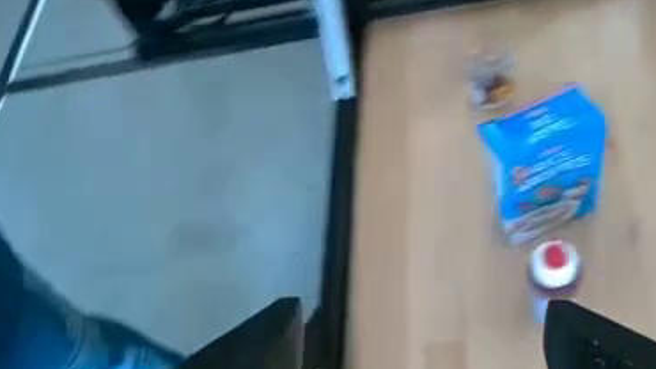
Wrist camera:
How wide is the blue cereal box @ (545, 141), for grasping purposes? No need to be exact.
I'd estimate 8 cm.
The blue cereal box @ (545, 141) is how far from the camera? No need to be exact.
That's 38 cm.
